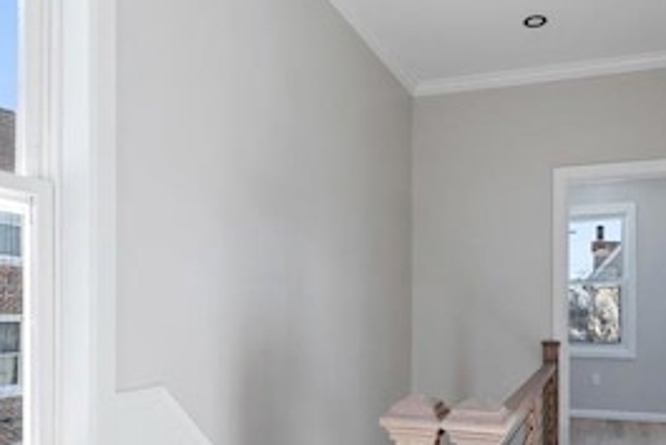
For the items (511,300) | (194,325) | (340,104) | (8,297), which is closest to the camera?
(8,297)

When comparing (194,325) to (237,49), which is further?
(237,49)

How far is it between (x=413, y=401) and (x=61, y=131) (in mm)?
1041

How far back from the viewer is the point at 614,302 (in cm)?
669

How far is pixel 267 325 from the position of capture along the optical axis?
232 centimetres

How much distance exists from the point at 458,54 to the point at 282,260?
1.85 m

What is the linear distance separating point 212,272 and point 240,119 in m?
0.56

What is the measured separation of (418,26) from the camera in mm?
3385

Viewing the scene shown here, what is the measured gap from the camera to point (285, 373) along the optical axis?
242 centimetres

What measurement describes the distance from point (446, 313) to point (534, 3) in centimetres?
182

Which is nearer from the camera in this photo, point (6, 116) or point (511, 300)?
point (6, 116)

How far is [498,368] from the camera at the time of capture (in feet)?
12.3

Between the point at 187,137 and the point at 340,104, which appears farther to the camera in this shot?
the point at 340,104

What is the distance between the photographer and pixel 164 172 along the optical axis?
1851mm

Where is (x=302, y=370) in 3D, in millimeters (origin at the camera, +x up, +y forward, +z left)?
(-616, 2569, 115)

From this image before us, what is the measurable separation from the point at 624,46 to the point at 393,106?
130cm

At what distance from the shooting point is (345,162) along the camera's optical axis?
317cm

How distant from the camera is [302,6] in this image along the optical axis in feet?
9.25

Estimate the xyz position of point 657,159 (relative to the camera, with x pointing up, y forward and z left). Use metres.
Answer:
(0.33, 3.51, -1.82)

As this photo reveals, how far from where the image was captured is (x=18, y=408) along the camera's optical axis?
4.82ft

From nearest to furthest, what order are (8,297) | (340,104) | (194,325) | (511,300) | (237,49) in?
(8,297) → (194,325) → (237,49) → (340,104) → (511,300)

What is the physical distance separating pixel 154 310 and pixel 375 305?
184cm

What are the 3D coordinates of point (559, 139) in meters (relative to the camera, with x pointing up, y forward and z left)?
(0.47, 3.79, -1.36)
